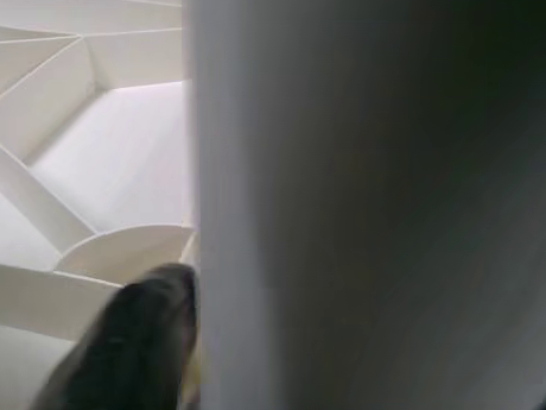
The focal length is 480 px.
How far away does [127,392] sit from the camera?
0.06 m

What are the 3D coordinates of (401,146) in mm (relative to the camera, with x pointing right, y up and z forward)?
(14, 6, 54)

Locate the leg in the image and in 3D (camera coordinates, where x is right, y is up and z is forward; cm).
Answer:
(375,243), at (1.2, -0.5, 5.8)

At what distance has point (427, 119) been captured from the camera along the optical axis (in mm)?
53

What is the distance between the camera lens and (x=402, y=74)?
0.05 metres

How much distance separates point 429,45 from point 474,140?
1.2 centimetres

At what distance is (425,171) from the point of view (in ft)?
0.18

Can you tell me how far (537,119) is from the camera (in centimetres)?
5.1

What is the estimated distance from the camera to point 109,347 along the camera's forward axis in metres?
0.06

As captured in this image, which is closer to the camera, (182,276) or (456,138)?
(456,138)

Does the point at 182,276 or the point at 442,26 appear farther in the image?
the point at 182,276

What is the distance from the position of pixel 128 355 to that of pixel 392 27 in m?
0.05

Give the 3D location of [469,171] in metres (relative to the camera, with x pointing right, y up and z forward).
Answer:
(0.022, 0.004, 0.055)

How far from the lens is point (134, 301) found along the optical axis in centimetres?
7.3

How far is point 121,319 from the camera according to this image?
0.227 feet
